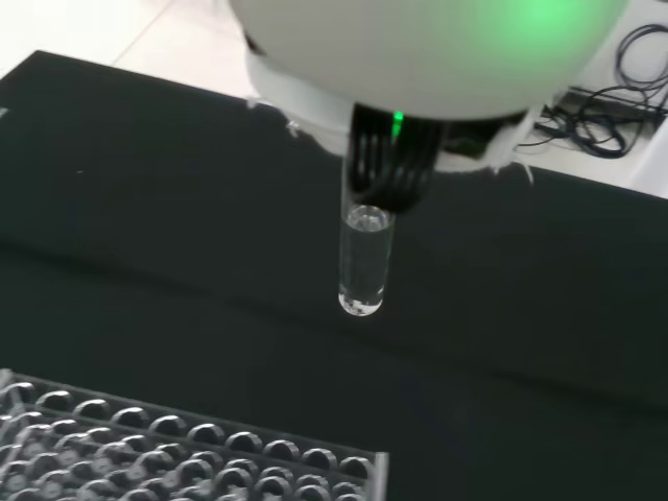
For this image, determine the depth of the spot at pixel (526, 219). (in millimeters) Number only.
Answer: 714
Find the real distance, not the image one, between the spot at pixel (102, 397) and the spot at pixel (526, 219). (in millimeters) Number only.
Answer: 490
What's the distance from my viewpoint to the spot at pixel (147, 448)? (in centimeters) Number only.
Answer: 43.1
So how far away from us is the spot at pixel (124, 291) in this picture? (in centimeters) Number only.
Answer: 55.5
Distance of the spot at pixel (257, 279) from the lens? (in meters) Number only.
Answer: 0.589
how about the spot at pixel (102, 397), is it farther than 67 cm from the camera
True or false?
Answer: false
